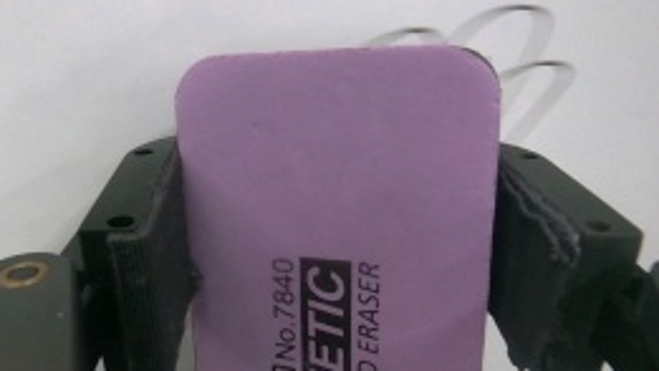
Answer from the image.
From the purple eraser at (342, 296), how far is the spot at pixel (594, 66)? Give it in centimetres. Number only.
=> 12.3
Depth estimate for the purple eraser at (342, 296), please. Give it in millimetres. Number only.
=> 95
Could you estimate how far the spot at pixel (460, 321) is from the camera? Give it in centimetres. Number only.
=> 9.4
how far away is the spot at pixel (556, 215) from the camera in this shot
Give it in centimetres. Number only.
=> 8.5
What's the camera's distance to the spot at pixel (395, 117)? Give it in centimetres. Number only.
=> 9.0
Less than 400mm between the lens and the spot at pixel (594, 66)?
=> yep
